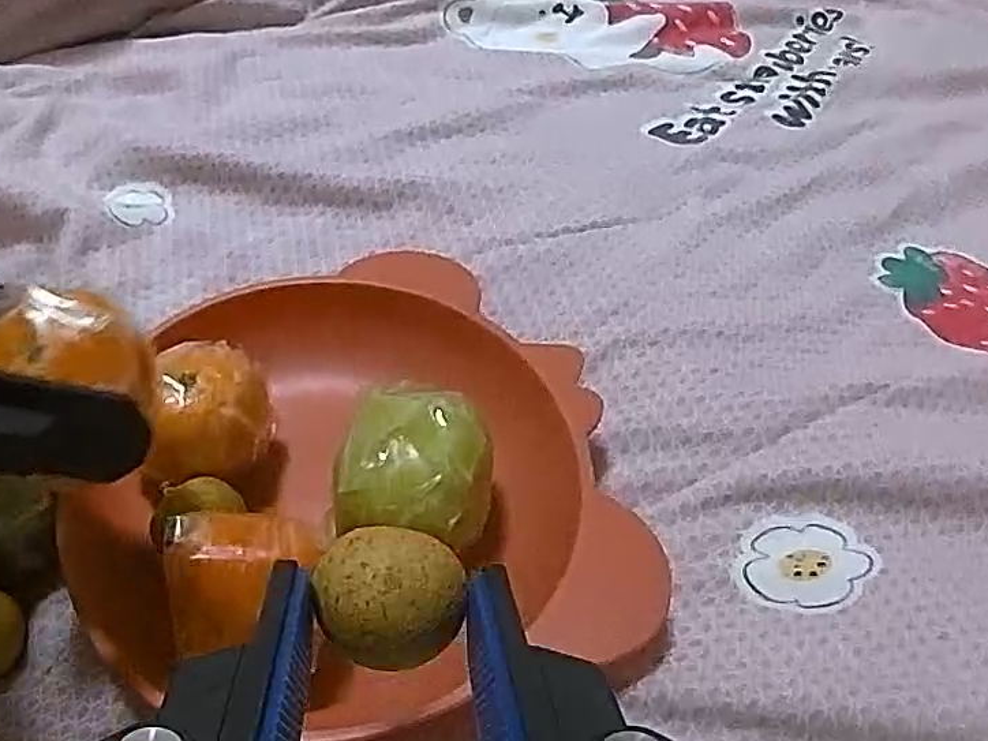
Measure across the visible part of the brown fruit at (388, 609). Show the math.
Physical span ≈ 2.3 cm
Endpoints: (388, 526), (388, 672)
Span in the image = 672 - 526 = 146 px
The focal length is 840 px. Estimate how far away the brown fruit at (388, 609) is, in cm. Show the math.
Depth = focal length * physical span / span in the image = 840 * 2.3 / 146 = 13.2 cm
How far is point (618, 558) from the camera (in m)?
0.18
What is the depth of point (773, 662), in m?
0.17
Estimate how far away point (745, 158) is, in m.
0.32
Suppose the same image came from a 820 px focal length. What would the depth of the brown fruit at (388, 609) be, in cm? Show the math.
Depth = focal length * physical span / span in the image = 820 * 2.3 / 146 = 12.9 cm
